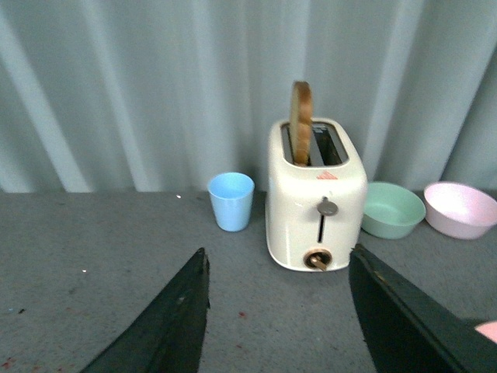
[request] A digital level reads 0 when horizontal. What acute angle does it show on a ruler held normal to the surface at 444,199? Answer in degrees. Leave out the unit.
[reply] 44
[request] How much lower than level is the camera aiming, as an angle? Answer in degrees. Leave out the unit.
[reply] 34
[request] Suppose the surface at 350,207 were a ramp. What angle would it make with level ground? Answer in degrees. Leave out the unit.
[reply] 86
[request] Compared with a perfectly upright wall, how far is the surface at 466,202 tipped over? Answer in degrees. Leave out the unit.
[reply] 43
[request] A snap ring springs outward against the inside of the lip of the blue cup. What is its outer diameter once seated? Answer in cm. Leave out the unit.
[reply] 7.7
